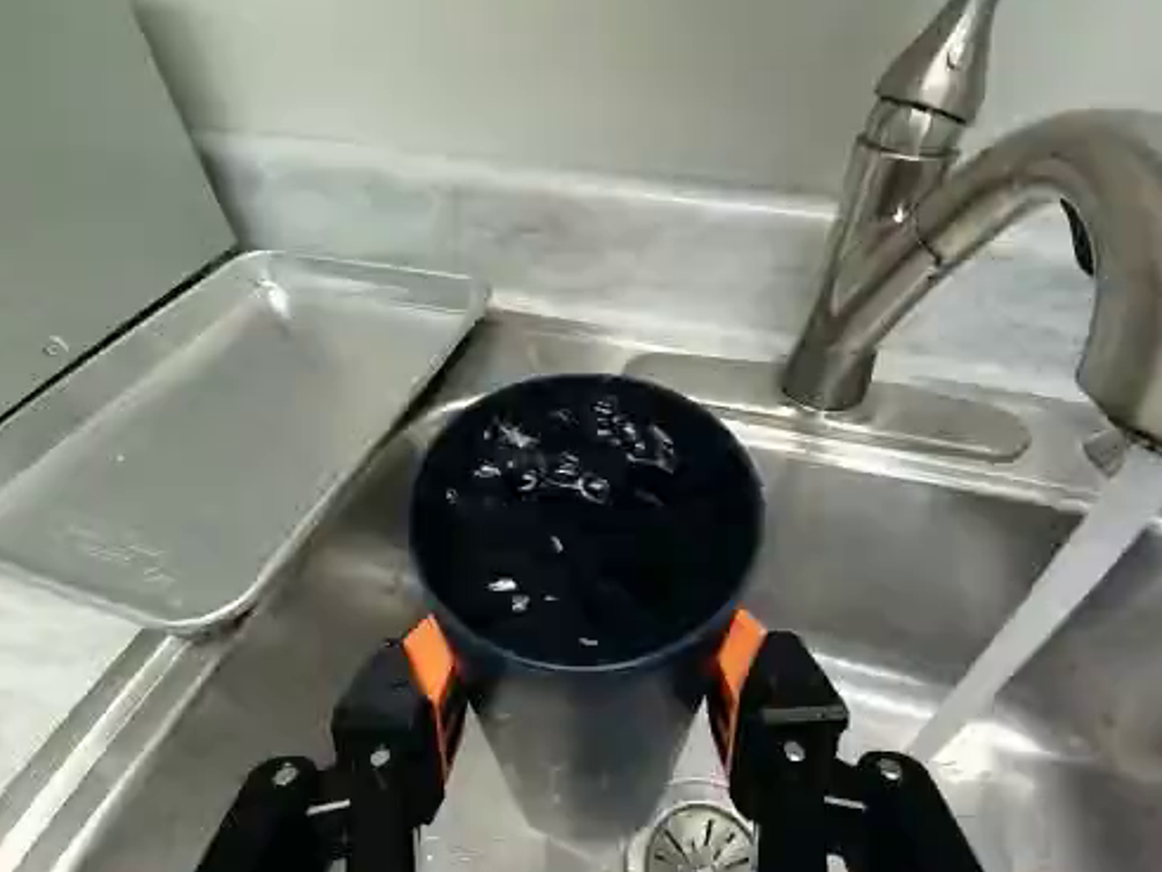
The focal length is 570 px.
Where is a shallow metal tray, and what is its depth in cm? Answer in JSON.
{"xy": [159, 480], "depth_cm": 34.6}
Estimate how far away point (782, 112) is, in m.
0.36
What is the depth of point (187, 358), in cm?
43.1
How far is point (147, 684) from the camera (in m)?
0.26
